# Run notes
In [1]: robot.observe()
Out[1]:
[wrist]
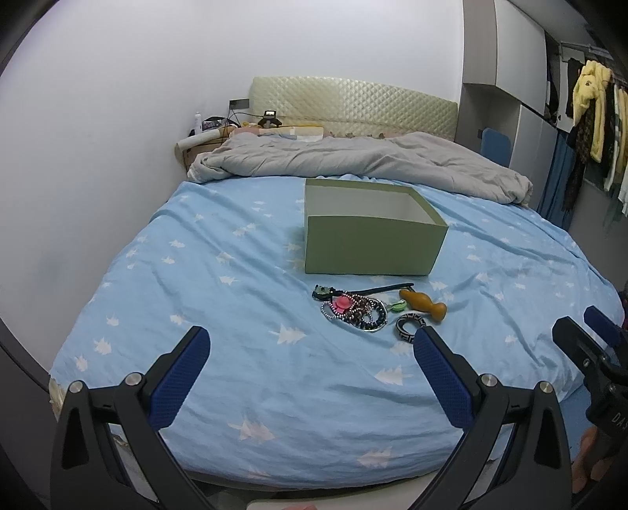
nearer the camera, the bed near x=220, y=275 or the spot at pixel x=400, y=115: bed near x=220, y=275
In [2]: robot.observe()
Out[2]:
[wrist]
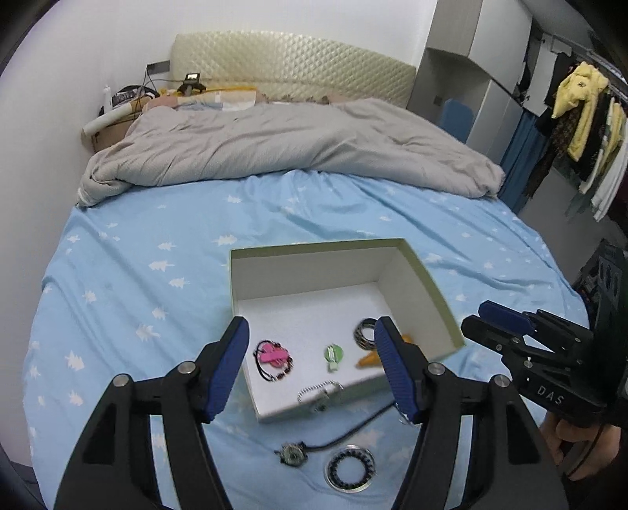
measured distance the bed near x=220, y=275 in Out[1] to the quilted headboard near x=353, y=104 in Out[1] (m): 1.764
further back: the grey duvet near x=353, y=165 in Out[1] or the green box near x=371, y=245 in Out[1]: grey duvet
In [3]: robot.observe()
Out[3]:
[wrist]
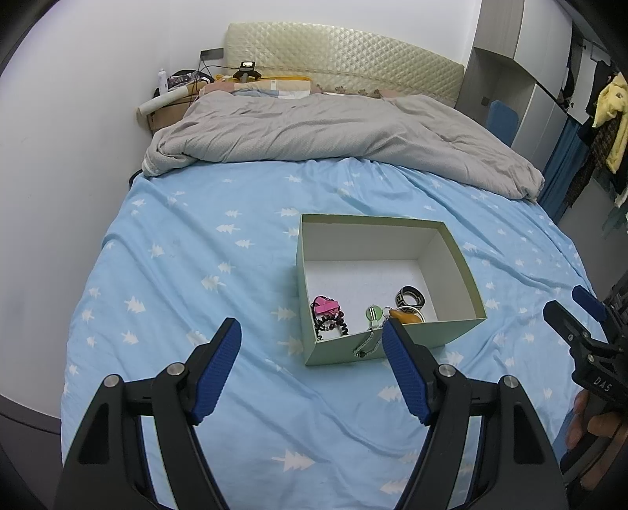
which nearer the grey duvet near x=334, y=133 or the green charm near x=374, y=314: green charm
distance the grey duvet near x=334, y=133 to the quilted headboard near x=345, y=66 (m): 1.102
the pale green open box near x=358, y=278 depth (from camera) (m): 0.396
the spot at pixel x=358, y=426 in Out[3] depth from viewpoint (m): 0.249
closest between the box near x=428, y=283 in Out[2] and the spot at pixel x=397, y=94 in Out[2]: box near x=428, y=283 in Out[2]
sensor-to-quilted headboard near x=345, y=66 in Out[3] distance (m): 1.213
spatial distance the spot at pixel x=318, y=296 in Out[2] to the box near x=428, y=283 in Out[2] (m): 0.162
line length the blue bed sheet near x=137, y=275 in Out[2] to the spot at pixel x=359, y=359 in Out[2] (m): 0.363
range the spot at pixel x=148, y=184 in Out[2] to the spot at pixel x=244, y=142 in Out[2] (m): 0.266
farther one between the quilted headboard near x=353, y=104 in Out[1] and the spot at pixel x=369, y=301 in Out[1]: quilted headboard near x=353, y=104 in Out[1]
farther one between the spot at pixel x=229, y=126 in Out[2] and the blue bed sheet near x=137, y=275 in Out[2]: spot at pixel x=229, y=126 in Out[2]
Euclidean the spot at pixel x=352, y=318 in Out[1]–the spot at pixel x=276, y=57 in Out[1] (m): 1.982
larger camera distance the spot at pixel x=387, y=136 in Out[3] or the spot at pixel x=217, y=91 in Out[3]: spot at pixel x=217, y=91 in Out[3]
